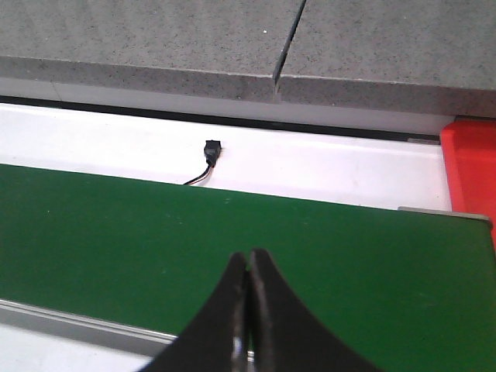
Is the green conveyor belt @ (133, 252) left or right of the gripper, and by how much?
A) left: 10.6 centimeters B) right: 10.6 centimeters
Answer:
A)
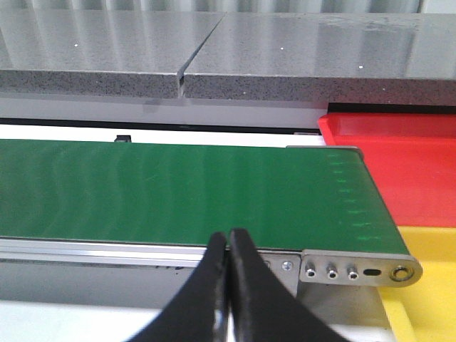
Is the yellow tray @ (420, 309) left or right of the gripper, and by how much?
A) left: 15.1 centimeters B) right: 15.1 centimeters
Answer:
B)
